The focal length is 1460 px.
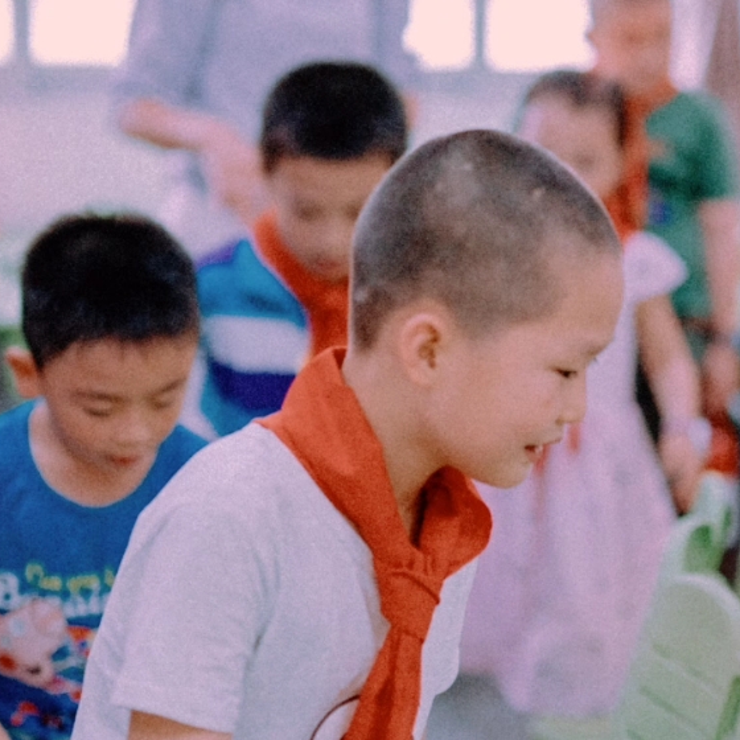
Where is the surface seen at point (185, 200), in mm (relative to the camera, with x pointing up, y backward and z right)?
(304, -2633, -330)

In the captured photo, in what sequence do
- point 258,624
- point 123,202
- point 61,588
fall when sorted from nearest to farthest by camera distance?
point 258,624
point 61,588
point 123,202

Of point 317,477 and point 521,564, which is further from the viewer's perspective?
point 521,564

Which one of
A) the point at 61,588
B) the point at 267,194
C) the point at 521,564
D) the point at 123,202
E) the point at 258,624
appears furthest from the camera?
the point at 123,202

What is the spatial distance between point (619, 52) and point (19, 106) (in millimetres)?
3098

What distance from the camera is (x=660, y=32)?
2.94 meters

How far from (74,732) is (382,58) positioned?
1868mm

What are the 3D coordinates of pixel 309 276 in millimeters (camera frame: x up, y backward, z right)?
(126, -1974, -81)

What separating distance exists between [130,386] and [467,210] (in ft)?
1.73

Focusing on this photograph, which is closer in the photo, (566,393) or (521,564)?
(566,393)

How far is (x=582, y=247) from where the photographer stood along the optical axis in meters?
0.98

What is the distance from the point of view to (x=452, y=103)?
5569mm

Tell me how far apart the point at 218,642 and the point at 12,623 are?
538 mm

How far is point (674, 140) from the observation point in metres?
2.91

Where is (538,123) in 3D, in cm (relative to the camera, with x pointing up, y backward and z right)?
(45, -267, 31)

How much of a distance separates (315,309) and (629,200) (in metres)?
1.06

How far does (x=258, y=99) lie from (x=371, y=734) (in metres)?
1.79

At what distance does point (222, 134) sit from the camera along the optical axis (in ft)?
8.03

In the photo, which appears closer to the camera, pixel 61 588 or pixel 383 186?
pixel 383 186

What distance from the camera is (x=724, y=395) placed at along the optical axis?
2947 mm

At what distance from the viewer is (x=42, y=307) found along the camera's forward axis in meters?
1.43

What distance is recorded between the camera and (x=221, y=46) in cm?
257

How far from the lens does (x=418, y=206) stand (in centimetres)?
99
